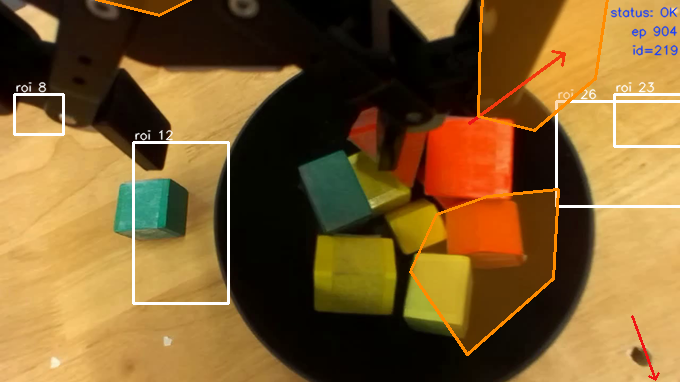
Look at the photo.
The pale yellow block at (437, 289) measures 1 inch across.
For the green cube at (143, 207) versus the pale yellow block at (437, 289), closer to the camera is the pale yellow block.
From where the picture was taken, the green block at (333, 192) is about 8 inches away.
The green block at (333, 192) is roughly 1 inch across.
